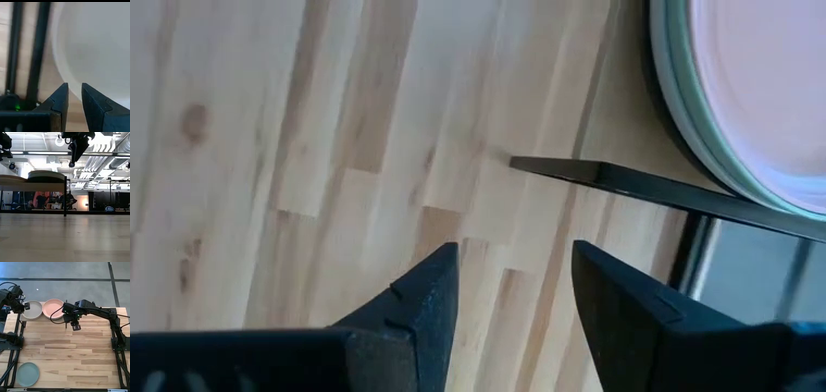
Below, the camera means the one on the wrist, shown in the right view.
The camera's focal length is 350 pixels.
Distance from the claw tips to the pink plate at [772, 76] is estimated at sixteen centimetres.
